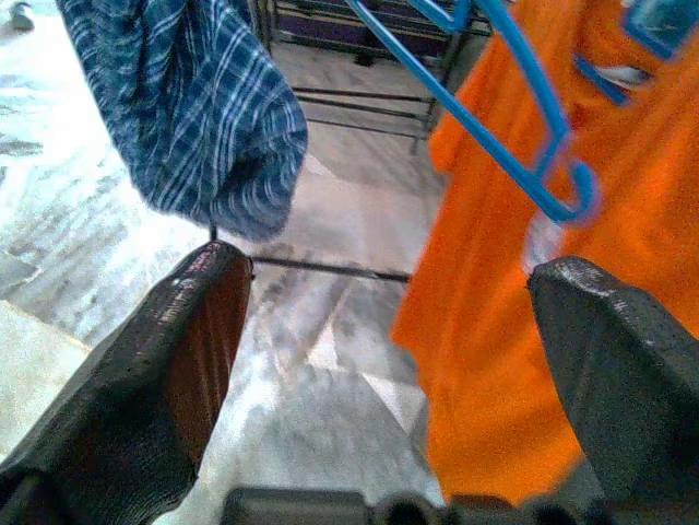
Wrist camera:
[request] Do you see a low rack bar anywhere? Answer yes or no.
[reply] yes
[request] Which is farther from the spot the photo was taken from, point (x=174, y=23) or point (x=289, y=296)?
[reply] point (x=289, y=296)
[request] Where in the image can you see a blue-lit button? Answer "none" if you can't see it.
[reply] none
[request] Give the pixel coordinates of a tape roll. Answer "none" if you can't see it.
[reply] none
